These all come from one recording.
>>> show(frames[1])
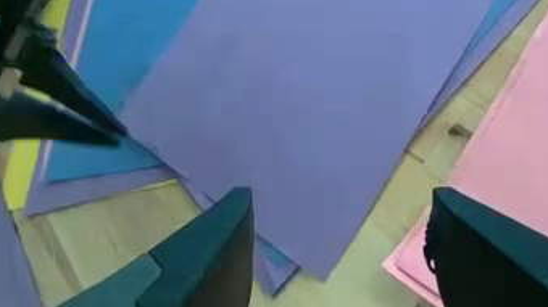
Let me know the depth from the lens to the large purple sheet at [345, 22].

around 354 millimeters

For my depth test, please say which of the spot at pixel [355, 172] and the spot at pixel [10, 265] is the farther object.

the spot at pixel [10, 265]

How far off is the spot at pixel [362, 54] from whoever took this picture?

around 339 millimeters

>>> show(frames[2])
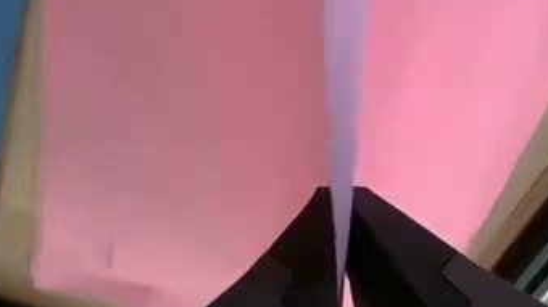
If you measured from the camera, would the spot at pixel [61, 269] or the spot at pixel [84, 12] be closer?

the spot at pixel [84, 12]

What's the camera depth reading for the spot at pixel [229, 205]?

around 284 millimeters

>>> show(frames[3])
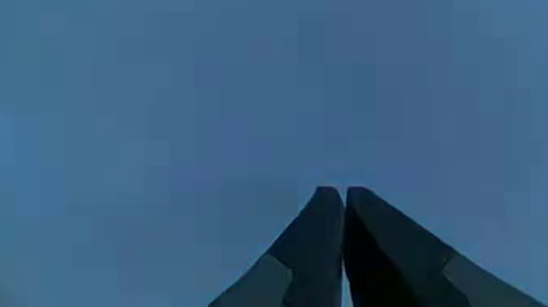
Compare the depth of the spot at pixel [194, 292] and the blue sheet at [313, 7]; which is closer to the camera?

the blue sheet at [313, 7]

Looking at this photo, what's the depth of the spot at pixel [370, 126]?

around 112 millimeters

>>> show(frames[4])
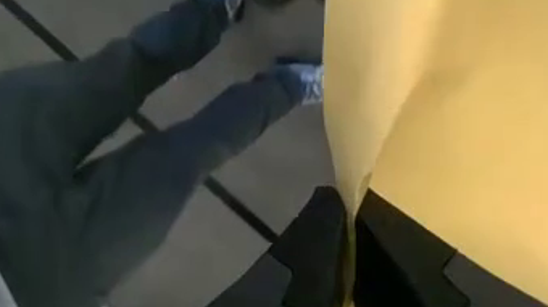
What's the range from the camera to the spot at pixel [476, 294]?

around 63 millimeters

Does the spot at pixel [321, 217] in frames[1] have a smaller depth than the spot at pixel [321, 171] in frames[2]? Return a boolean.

false

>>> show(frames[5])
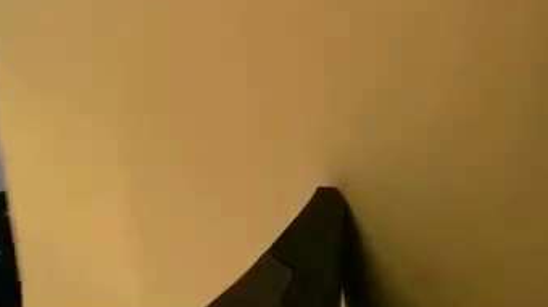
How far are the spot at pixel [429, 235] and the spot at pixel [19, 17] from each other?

around 151 millimeters

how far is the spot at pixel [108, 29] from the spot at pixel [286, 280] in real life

around 109 millimeters

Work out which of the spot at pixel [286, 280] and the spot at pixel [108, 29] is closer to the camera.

the spot at pixel [286, 280]

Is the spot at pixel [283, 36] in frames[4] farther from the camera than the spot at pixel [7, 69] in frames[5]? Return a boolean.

true

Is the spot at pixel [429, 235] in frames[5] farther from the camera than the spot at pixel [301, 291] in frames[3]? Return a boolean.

true

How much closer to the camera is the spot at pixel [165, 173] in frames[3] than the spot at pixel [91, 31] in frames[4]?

1610 millimeters

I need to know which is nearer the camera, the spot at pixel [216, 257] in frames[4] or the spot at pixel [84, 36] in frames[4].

the spot at pixel [84, 36] in frames[4]

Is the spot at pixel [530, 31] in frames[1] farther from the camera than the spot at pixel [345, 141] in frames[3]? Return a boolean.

true

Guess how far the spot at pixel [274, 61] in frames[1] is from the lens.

around 375 millimeters

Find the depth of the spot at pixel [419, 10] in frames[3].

around 102 millimeters

